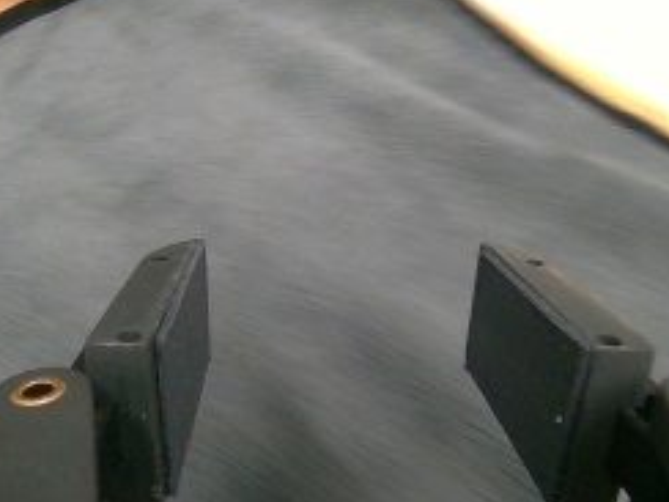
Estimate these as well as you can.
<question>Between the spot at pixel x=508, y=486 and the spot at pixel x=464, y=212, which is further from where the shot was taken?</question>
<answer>the spot at pixel x=464, y=212</answer>
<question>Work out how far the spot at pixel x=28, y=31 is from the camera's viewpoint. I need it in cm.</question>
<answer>about 20.7 cm</answer>
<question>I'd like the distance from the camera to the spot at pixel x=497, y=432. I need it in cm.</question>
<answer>about 14.9 cm</answer>
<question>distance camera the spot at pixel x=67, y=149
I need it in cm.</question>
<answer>about 17.9 cm</answer>
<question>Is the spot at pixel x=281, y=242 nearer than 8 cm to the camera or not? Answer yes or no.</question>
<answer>no</answer>
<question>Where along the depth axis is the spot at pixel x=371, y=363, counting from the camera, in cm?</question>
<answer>about 15.4 cm</answer>
